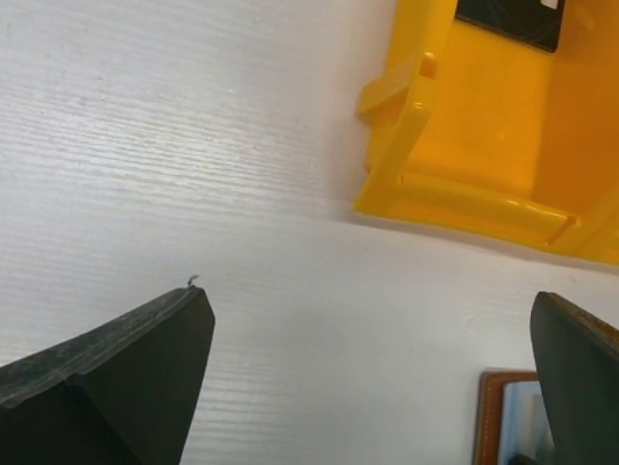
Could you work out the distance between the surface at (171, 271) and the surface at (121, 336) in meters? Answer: 0.165
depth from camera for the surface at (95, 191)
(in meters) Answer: 0.267
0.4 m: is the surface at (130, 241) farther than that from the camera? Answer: nope
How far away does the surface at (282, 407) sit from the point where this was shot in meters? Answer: 0.287
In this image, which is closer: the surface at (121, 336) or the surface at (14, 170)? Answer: surface at (121, 336)
